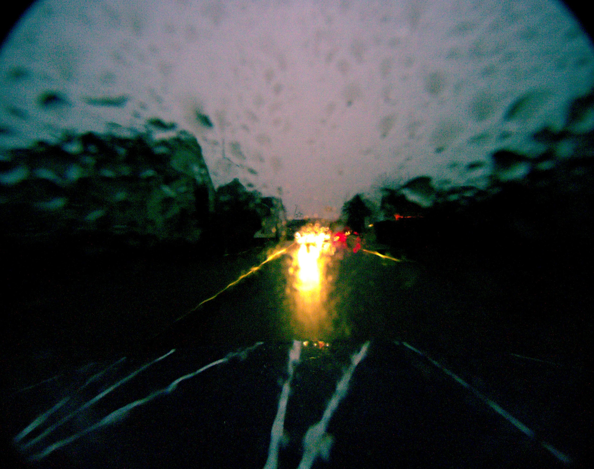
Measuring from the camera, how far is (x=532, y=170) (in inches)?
418

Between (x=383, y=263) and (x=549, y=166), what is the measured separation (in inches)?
397

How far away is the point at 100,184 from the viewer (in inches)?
493

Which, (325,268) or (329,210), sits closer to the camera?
(325,268)

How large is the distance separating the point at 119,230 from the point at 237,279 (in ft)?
33.3

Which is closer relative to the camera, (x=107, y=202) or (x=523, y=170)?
(x=523, y=170)

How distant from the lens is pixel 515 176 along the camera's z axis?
10.8m

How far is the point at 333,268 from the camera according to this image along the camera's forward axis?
1019cm

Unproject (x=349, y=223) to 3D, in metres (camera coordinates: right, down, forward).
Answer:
(19.45, -5.12, 79.02)

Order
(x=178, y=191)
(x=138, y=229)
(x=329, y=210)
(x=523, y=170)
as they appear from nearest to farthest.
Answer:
(x=523, y=170)
(x=138, y=229)
(x=178, y=191)
(x=329, y=210)

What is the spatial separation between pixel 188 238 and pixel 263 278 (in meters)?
11.7

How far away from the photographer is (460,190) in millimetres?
41329

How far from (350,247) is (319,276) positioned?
58.1 feet

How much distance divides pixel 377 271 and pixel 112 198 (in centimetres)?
1605

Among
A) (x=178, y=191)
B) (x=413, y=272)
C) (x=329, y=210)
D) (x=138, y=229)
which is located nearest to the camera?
(x=413, y=272)

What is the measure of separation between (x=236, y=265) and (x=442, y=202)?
39185 mm

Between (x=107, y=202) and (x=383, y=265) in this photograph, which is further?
(x=107, y=202)

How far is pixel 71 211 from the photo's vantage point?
13125 millimetres

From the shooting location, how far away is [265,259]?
13480 millimetres

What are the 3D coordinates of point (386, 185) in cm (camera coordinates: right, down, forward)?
(1369, -797, 3219)

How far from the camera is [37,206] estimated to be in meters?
13.3

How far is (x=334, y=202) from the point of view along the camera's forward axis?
141 feet

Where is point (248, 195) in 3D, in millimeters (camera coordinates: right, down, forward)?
(-8359, -7071, 35501)
